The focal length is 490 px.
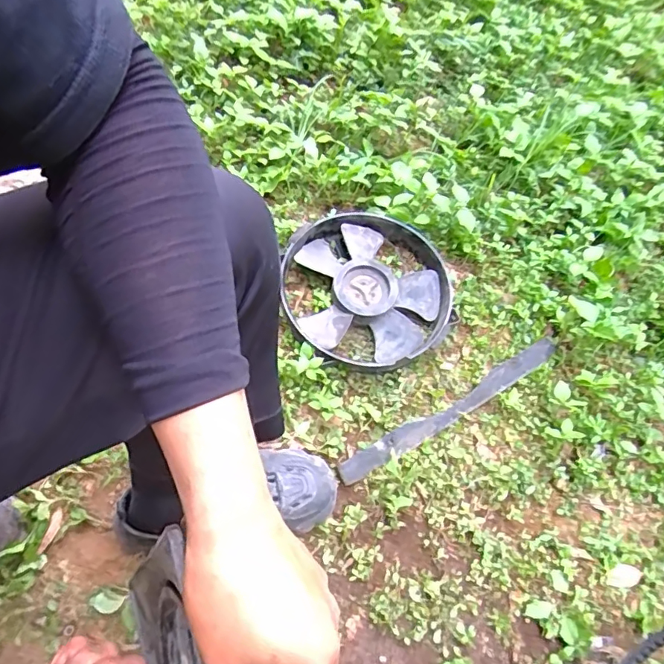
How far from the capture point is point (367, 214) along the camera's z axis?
2.928 ft

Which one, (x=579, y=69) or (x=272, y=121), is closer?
(x=272, y=121)

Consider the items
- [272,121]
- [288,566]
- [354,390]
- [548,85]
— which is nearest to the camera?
[288,566]

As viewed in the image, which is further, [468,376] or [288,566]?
[468,376]

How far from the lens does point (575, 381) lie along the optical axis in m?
0.820

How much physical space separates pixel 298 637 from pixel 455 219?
2.586ft

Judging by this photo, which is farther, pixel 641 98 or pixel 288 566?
pixel 641 98

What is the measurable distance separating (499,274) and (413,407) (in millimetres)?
307

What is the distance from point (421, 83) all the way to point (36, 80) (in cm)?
101.8

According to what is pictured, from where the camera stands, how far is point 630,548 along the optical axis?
73.8 cm

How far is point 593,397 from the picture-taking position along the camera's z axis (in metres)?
0.818

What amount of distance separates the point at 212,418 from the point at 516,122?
3.229ft

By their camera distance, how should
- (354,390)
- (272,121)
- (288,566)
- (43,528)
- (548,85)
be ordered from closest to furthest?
(288,566)
(43,528)
(354,390)
(272,121)
(548,85)

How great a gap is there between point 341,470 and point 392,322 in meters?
0.256

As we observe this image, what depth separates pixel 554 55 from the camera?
1069 millimetres

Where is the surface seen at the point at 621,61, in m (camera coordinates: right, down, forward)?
(0.619, -0.579, 1.053)

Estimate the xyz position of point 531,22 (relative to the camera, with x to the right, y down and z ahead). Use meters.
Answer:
(0.444, -0.690, 1.097)

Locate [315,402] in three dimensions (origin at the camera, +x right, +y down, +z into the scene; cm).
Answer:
(-2.6, 11.1, 77.5)

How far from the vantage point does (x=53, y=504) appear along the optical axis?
26.32 inches

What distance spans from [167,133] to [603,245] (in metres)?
0.897

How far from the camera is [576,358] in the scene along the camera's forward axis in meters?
0.858

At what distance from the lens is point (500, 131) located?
972 millimetres

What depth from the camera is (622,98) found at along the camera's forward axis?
39.48 inches
